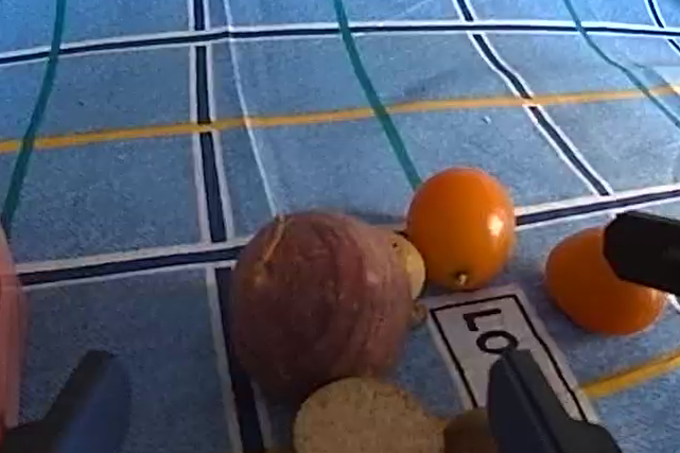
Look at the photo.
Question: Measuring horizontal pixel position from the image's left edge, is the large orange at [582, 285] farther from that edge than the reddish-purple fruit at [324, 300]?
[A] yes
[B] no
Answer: A

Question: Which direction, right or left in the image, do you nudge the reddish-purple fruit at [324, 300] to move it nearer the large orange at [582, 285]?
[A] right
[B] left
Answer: A

